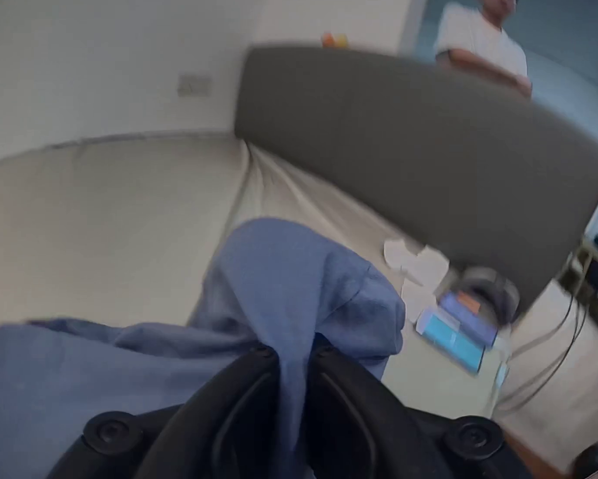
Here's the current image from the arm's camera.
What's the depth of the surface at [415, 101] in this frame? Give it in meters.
0.503 m
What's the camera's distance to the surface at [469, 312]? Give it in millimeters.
432 mm
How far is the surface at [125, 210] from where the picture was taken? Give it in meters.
0.439 m
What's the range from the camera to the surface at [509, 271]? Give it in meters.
0.436 m
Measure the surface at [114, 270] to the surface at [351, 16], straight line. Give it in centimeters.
96.3 cm
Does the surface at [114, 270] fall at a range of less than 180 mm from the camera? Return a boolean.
False
